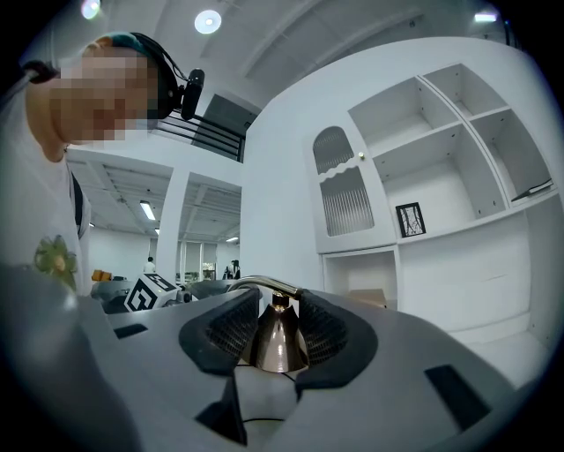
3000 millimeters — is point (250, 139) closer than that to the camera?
Yes
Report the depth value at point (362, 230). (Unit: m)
0.410 meters.
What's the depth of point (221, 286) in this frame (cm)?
I'd say 84.7 centimeters.
